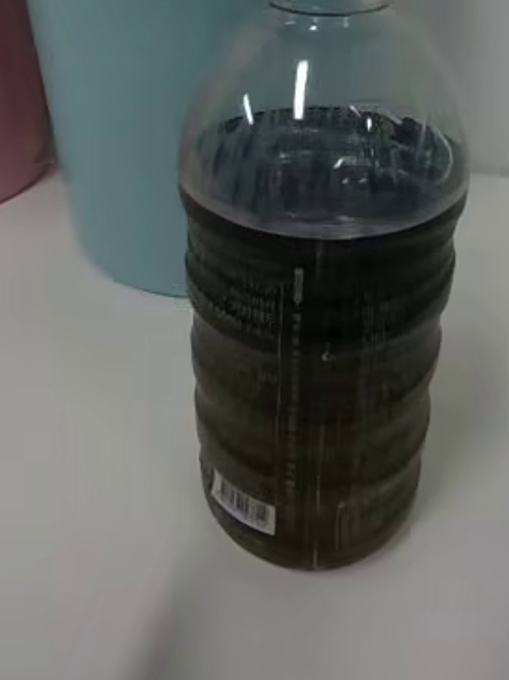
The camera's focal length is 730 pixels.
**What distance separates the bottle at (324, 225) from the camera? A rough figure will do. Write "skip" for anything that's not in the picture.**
The estimated depth of the bottle at (324, 225) from the camera is 15 cm.

